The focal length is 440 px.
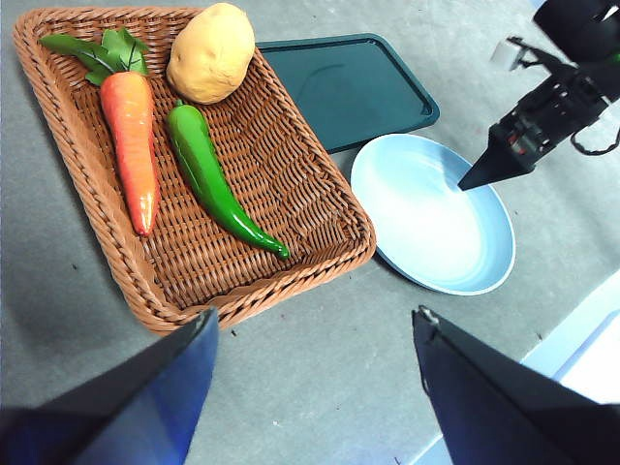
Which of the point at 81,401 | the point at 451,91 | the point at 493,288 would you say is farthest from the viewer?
the point at 451,91

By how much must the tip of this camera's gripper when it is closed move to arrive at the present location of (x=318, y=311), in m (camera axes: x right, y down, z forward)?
(0.001, 0.040, 0.241)

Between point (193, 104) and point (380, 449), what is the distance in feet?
1.12

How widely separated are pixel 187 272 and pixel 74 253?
81 mm

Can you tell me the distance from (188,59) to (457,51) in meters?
0.49

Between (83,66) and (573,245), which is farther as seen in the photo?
(573,245)

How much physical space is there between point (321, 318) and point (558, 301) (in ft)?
0.97

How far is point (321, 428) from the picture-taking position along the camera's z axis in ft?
1.07

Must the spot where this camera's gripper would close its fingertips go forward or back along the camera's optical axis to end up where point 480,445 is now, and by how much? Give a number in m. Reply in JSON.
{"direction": "back", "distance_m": 0.063}

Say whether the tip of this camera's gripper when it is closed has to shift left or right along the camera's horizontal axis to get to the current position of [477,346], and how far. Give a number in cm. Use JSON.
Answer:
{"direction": "right", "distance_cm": 3.1}

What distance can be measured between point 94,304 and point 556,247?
0.51 metres

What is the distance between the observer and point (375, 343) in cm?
37.9

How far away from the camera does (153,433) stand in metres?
0.07

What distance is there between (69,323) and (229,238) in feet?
0.42

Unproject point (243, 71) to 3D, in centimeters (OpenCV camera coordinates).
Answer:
(-6.6, -14.5, 39.6)

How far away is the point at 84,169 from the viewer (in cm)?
28.9

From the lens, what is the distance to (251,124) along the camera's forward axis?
41.8 cm

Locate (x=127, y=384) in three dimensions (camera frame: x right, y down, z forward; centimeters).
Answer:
(-3.0, 2.4, 7.0)

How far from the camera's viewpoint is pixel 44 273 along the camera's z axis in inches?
12.10

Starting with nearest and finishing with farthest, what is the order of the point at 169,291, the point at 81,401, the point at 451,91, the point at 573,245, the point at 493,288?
1. the point at 81,401
2. the point at 169,291
3. the point at 493,288
4. the point at 573,245
5. the point at 451,91

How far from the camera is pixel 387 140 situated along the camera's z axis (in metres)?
0.48

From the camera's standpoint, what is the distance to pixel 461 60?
696 mm

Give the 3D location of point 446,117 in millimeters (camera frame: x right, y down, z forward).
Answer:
(175, -157, 598)

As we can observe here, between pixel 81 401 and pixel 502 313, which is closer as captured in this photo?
pixel 81 401

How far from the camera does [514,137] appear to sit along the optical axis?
425 mm

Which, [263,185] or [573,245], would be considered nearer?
[263,185]

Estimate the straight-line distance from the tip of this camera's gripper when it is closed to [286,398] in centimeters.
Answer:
21.9
